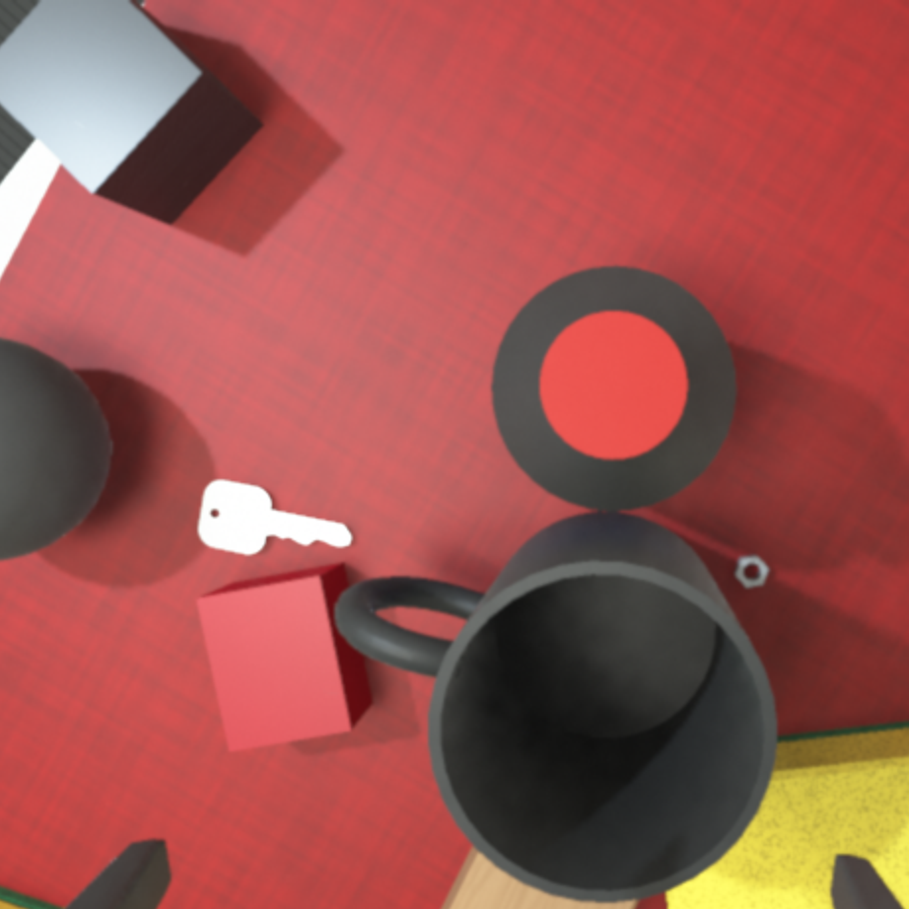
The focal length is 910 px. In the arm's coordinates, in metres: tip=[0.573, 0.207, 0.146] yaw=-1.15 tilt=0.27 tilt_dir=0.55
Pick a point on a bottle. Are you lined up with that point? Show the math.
Bottle: pixel (614, 389)
Spot straight below the gripper: (566, 599)
Error right in the image ≈ 0.014 m
Error up in the image ≈ 0.068 m
Image right, in the arm's axes = (cos(yaw), sin(yaw)) = (cos(-1.15), sin(-1.15)) = (0.408, -0.913)
Image up, in the arm's axes = (-sin(yaw), cos(yaw)) = (0.913, 0.408)
Move = error right × image right + error up × image up = 0.014 × (0.408, -0.913) + 0.068 × (0.913, 0.408) = (0.068, 0.015) m
New position = tip + move = (0.573, 0.207) + (0.068, 0.015) = (0.641, 0.222) m
Length of the move = √(0.068² + 0.015²) = 0.070 m
Lined up (within 0.02 m)? 0.070 ≥ 0.02, so no
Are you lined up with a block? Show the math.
Block: pixel (282, 657)
Spot straight below the gripper: (566, 599)
Error right in the image ≈ -0.089 m
Error up in the image ≈ -0.017 m
Image right, in the arm's axes = (cos(yaw), sin(yaw)) = (cos(-1.15), sin(-1.15)) = (0.408, -0.913)
Image up, in the arm's axes = (-sin(yaw), cos(yaw)) = (0.913, 0.408)
Move = error right × image right + error up × image up = -0.089 × (0.408, -0.913) + (-0.017) × (0.913, 0.408) = (-0.052, 0.074) m
New position = tip + move = (0.573, 0.207) + (-0.052, 0.074) = (0.521, 0.281) m
Length of the move = √((-0.052)² + 0.074²) = 0.090 m
Lined up (within 0.02 m)? 0.090 ≥ 0.02, so no
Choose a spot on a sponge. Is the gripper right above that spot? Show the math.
Sponge: pixel (829, 811)
Spot straight below the gripper: (566, 599)
Error right in the image ≈ 0.084 m
Error up in the image ≈ -0.059 m
Image right, in the arm's axes = (cos(yaw), sin(yaw)) = (cos(-1.15), sin(-1.15)) = (0.408, -0.913)
Image up, in the arm's axes = (-sin(yaw), cos(yaw)) = (0.913, 0.408)
Move = error right × image right + error up × image up = 0.084 × (0.408, -0.913) + (-0.059) × (0.913, 0.408) = (-0.020, -0.101) m
New position = tip + move = (0.573, 0.207) + (-0.020, -0.101) = (0.553, 0.106) m
Length of the move = √((-0.020)² + (-0.101)²) = 0.103 m
Lined up (within 0.02 m)? 0.103 ≥ 0.02, so no
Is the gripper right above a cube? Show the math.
Cube: pixel (119, 103)
Spot straight below the gripper: (566, 599)
Error right in the image ≈ -0.129 m
Error up in the image ≈ 0.149 m
Image right, in the arm's axes = (cos(yaw), sin(yaw)) = (cos(-1.15), sin(-1.15)) = (0.408, -0.913)
Image up, in the arm's axes = (-sin(yaw), cos(yaw)) = (0.913, 0.408)
Move = error right × image right + error up × image up = -0.129 × (0.408, -0.913) + 0.149 × (0.913, 0.408) = (0.083, 0.179) m
New position = tip + move = (0.573, 0.207) + (0.083, 0.179) = (0.656, 0.386) m
Length of the move = √(0.083² + 0.179²) = 0.197 m
Lined up (within 0.02 m)? 0.197 ≥ 0.02, so no
